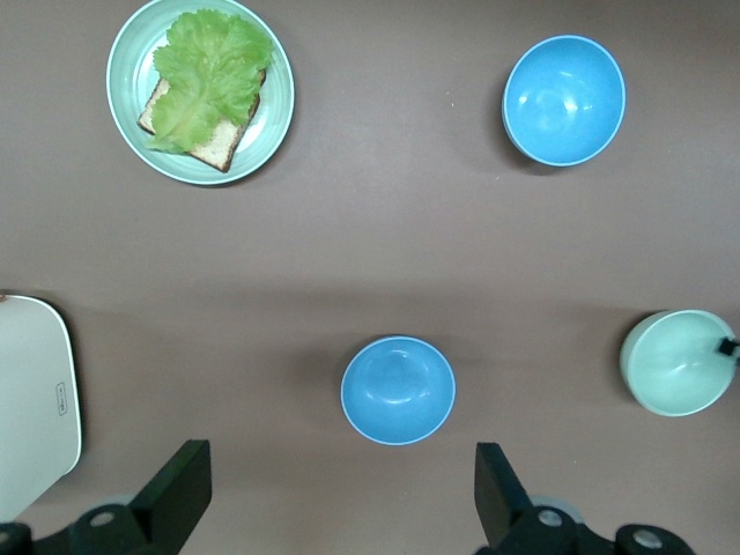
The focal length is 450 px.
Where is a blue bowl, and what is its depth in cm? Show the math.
Location: (397, 390)
Endpoints: (358, 430), (438, 350)
Span in pixels = √((438 - 358)² + (430 - 350)²) = 113 px
Actual span ≈ 13.5 cm
Distance = focal length · actual span / span in pixels = 450 · 13.5 / 113 = 53.8 cm
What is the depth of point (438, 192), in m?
0.536
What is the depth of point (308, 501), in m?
0.597
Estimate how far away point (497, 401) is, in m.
0.586
